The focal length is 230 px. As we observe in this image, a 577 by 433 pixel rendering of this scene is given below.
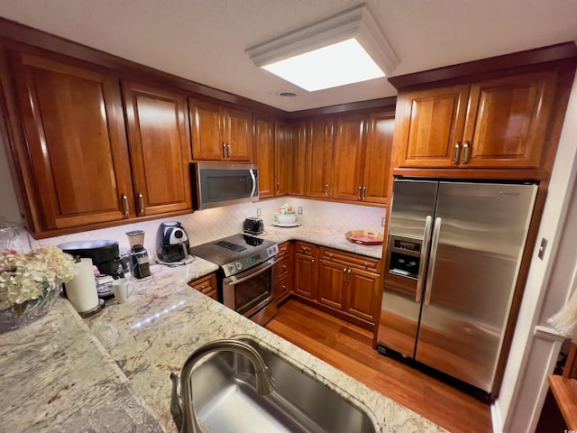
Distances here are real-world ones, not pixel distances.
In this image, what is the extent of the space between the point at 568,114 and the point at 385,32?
3.61 ft

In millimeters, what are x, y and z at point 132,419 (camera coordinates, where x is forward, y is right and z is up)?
(557, -374, -486)

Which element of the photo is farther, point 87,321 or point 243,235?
point 243,235

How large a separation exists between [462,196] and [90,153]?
2.36 m

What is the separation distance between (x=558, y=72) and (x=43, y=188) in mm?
2861

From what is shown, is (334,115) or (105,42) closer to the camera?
(105,42)

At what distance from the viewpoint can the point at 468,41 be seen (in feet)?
3.90

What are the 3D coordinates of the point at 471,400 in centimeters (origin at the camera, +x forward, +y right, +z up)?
(174, 137, -137)

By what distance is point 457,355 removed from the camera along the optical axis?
5.81 feet

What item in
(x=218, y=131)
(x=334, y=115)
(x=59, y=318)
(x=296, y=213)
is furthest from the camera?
(x=296, y=213)

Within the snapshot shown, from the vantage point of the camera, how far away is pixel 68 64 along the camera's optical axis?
1.24 m

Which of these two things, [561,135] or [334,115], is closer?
[561,135]

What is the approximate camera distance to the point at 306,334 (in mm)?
2389

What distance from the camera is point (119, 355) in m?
0.98

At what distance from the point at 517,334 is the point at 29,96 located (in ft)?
10.2

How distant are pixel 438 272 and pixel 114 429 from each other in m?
1.93

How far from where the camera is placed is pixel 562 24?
103cm

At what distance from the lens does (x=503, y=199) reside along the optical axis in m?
1.46

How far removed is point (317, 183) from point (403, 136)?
113cm

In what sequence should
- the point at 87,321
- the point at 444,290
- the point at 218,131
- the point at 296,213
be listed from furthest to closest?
the point at 296,213
the point at 218,131
the point at 444,290
the point at 87,321

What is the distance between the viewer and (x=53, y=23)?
1054 mm

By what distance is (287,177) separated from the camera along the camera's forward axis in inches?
116

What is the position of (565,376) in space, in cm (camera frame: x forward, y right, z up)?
(112, 134, -77)
